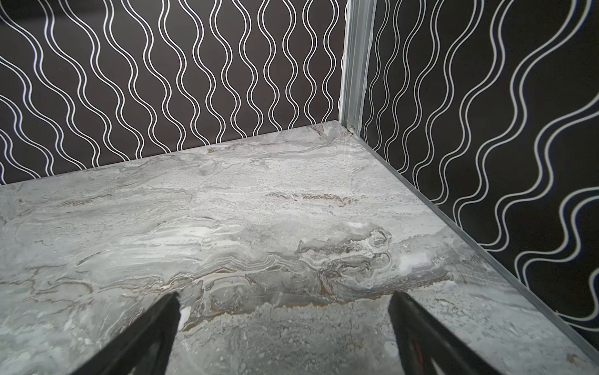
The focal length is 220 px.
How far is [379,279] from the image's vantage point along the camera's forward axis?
212 mm

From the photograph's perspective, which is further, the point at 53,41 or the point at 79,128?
the point at 79,128

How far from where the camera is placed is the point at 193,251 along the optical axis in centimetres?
23.9

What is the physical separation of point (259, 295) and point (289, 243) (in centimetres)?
6.0

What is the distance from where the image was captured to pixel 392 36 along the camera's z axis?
0.362 m

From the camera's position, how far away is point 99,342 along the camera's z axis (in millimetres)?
174

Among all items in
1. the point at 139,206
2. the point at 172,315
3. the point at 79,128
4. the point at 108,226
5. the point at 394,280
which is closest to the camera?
the point at 172,315

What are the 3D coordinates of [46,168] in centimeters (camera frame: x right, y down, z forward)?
(-49.3, -3.4, 38.6)

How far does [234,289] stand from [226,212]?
10.3 centimetres

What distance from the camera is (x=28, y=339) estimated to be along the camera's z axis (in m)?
0.175

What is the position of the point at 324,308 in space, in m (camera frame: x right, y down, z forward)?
(0.021, 0.098, 0.193)

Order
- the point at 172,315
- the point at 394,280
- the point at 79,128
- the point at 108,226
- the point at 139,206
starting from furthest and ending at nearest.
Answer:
1. the point at 79,128
2. the point at 139,206
3. the point at 108,226
4. the point at 394,280
5. the point at 172,315

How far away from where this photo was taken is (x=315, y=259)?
0.752ft

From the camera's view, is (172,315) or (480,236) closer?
(172,315)

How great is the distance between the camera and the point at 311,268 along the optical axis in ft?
0.725

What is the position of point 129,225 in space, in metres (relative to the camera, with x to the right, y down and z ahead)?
(-0.222, 0.046, 0.269)

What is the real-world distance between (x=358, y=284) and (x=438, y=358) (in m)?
0.139

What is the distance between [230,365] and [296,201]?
0.176 metres

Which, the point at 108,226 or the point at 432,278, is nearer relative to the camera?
the point at 432,278

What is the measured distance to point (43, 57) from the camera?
1.004 feet

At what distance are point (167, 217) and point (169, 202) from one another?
2.9 cm

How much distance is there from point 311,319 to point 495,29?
31.3cm

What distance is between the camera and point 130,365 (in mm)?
64
